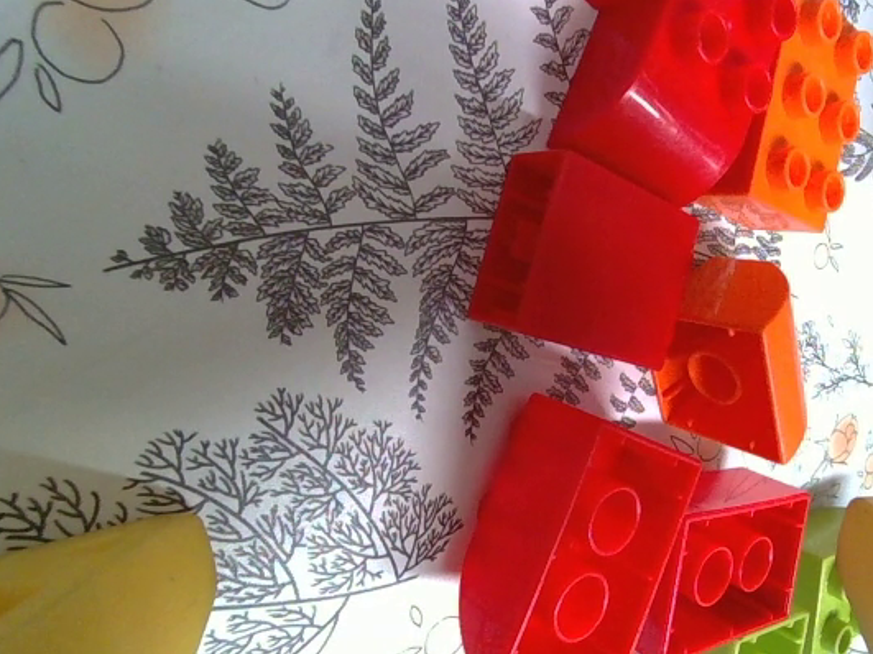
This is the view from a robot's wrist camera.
What's the distance between the gripper's fingertips and the red lego at 587,500? -> About 22 mm straight-line.
In the left-right direction, how far is the orange lego at 785,184 from the fingers? -> Roughly 54 mm right for the orange lego at 785,184.
how far forward along the approach axis is the orange lego at 785,184 relative to the finger tips -> That'd be 59 mm.
